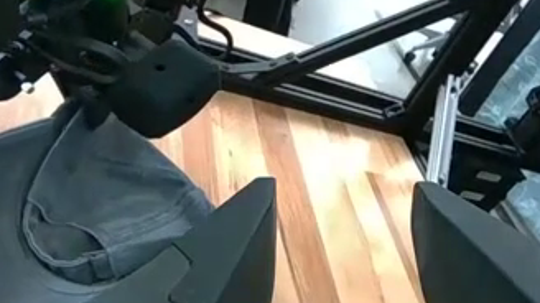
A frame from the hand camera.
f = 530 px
distance from camera to the spot at pixel (51, 180)?
1) 0.391 m
2) 0.236 m
1) 0.391 m
From where the camera is, is the spot at pixel (392, 165) the more distant one compared to the spot at pixel (530, 302)?
1) No
2) Yes
2) Yes
Which has more distance from the camera: the spot at pixel (244, 275) or the spot at pixel (129, 48)?
1) the spot at pixel (129, 48)
2) the spot at pixel (244, 275)
1) the spot at pixel (129, 48)
Pick the farther one: the spot at pixel (430, 74) or the spot at pixel (167, 107).
1) the spot at pixel (430, 74)
2) the spot at pixel (167, 107)
1) the spot at pixel (430, 74)
Find the distance between the spot at pixel (392, 165) and the spot at pixel (51, 180).
1) 0.261 m
2) 0.412 m
3) 0.165 m
2) 0.412 m
